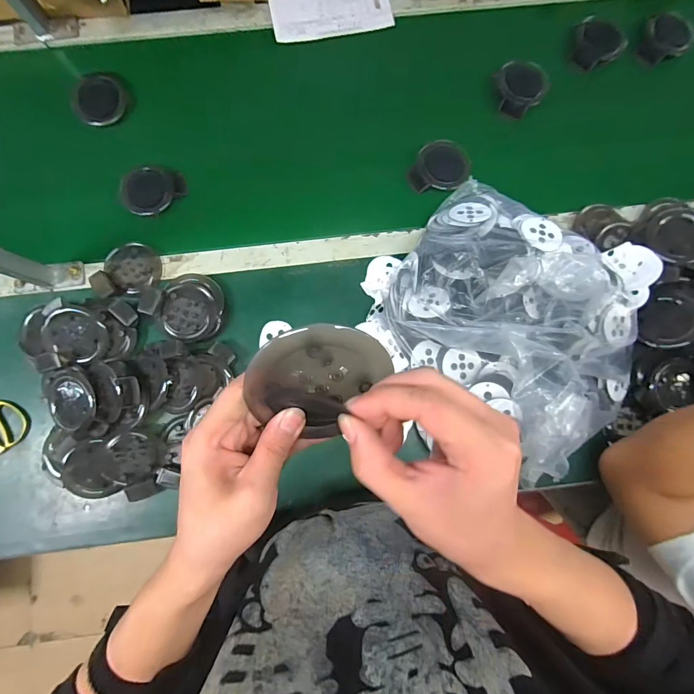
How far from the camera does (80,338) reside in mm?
550

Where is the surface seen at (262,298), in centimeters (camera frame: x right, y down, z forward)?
(-13.6, -7.8, 59.0)

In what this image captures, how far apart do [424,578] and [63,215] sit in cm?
109.5

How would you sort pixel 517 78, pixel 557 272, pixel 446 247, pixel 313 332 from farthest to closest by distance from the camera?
pixel 517 78
pixel 446 247
pixel 557 272
pixel 313 332

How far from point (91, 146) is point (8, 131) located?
154mm

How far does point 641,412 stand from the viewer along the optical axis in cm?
56.2

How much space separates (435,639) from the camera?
0.220 m

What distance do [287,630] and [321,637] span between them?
2.7cm

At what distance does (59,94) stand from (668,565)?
4.236 feet

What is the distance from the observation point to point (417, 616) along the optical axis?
23.5cm

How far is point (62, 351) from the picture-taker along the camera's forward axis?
0.545m

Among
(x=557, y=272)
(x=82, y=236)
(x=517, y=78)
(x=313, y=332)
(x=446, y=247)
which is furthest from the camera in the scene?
(x=82, y=236)

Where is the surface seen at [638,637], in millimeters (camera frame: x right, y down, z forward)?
(173, 173, 217)

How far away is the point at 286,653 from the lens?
0.233 meters

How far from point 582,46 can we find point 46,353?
1010 millimetres

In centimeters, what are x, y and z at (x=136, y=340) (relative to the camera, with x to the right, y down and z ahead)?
(-33.3, -1.1, 57.6)

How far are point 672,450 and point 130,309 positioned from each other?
2.575 ft

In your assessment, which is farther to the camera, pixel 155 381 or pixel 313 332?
pixel 155 381

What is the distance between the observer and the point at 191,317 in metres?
0.558

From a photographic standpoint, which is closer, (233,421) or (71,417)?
(233,421)

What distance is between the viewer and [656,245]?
0.562 meters

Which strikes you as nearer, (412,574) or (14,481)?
(412,574)

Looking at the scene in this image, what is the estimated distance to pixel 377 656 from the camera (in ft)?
0.708
